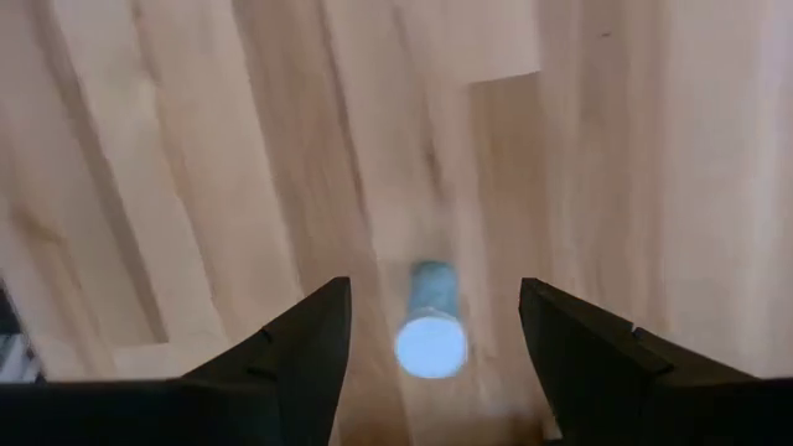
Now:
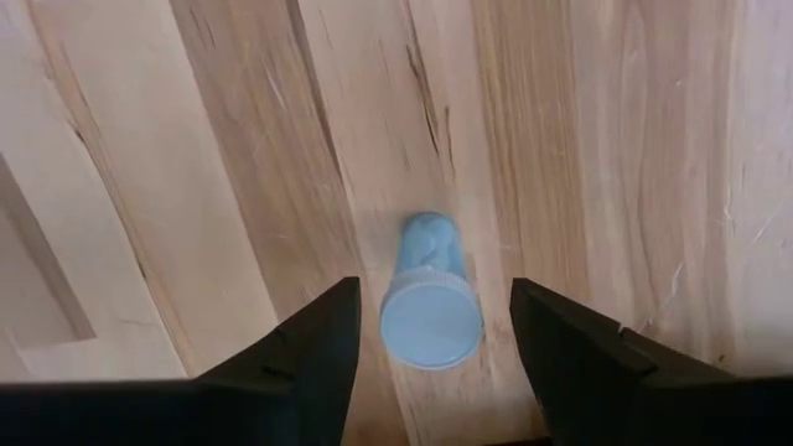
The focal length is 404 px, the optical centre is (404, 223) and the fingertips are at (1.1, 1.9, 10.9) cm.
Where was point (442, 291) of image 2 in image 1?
[442, 323]
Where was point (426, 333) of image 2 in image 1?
[428, 353]
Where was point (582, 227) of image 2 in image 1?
[553, 280]
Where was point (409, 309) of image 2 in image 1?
[416, 335]
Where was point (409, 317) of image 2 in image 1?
[416, 342]
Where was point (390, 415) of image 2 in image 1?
[396, 419]
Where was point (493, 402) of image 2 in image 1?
[482, 413]
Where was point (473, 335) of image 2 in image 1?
[465, 357]
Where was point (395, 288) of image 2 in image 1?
[407, 320]
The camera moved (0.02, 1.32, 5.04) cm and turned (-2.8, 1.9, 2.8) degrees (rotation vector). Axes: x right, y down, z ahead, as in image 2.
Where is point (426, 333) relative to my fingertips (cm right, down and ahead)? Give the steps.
Same point in image 1: (428, 353)
Lens distortion: small
Corrected for the turn = (428, 353) rotated by (2.8, -1.9, -2.8) degrees = (420, 330)
Parallax in x = 420 - 426 = -6 px, too small to triangulate
Depth by eye: about 10.3 cm
Right of the camera = (x - centre x) * depth / focal length = (426 - 404) * 10.3 / 404 = 0.6 cm
Down from the camera = (y - centre y) * depth / focal length = (333 - 223) * 10.3 / 404 = 2.8 cm
Offset = (right, down, depth) - fingertips = (0.6, 2.8, 10.3) - (1.1, 1.9, 10.9) = (-0.5, 0.9, -0.6) cm
Between the fingers? yes
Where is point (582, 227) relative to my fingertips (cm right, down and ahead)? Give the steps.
Same point in image 1: (553, 280)
Lens distortion: small
Corrected for the turn = (553, 280) rotated by (2.8, -1.9, -2.8) degrees = (539, 253)
Parallax in x = 539 - 582 = -43 px
Pixels from centre = 539 - 404 = 135 px
Depth = (focal length * move right - pixels from centre * move ahead) / parallax = (404 * 0.02 - 135 * 5.04) / (-43) = (8.08 - 680.4) / (-43) = -672.32 / (-43) = 15.6 cm
Right of the camera = (x - centre x) * depth / focal length = (582 - 404) * 15.6 / 404 = 6.9 cm
Down from the camera = (y - centre y) * depth / focal length = (227 - 223) * 15.6 / 404 = 0.2 cm
Offset = (right, down, depth) - fingertips = (6.9, 0.2, 15.6) - (1.1, 1.9, 10.9) = (5.8, -1.7, 4.7) cm
Between the fingers? no
